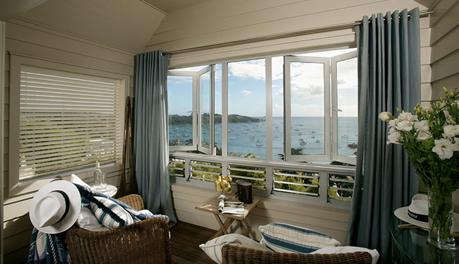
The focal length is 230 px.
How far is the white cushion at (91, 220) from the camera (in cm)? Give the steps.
Edge pixels: (81, 207), (104, 231)
Actual size: about 21.4 cm
Size in the image = sqrt((104 - 81)^2 + (231 - 207)^2) = 33 px
Distance = focal length * actual size / size in the image = 230 * 21.4 / 33 = 149.2 cm
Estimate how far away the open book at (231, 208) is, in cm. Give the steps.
Edge pixels: (218, 208), (244, 210)
Actual size: about 25.2 cm
Size in the image = sqrt((244 - 218)^2 + (210 - 208)^2) = 26 px
Distance = focal length * actual size / size in the image = 230 * 25.2 / 26 = 222.9 cm
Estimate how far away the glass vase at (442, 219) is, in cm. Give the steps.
Edge pixels: (443, 192), (443, 249)
Actual size: about 27.9 cm
Size in the image = 249 - 192 = 57 px
Distance = focal length * actual size / size in the image = 230 * 27.9 / 57 = 112.6 cm
